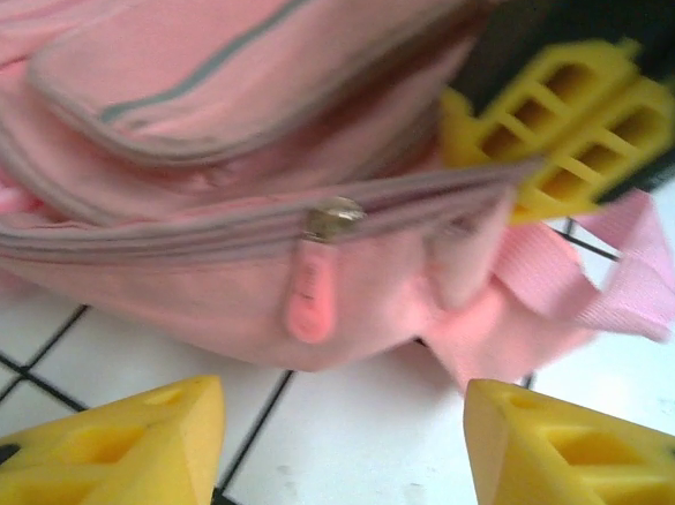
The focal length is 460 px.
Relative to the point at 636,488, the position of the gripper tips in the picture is higher.
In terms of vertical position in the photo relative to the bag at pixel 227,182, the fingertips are further down.
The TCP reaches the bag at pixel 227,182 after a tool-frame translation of 4.3 cm left, 1.4 cm up and 9.4 cm forward.
